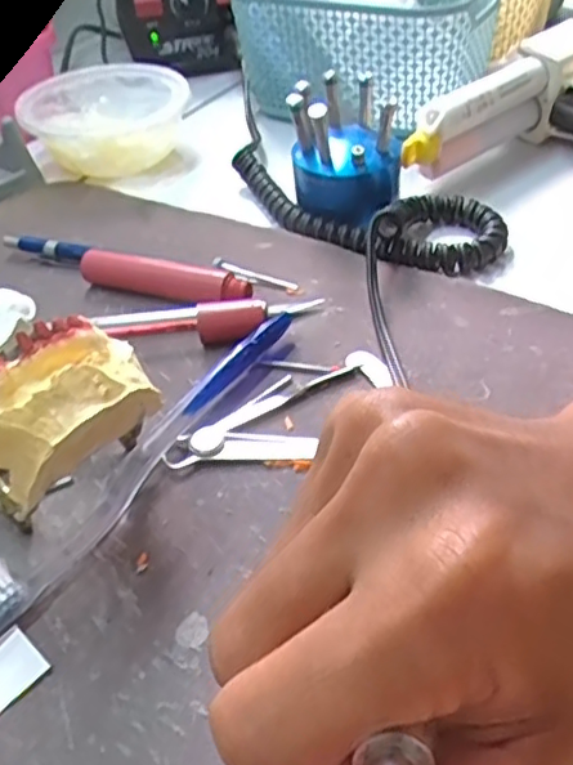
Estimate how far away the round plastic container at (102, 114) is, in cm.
47.8
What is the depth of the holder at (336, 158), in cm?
40.3
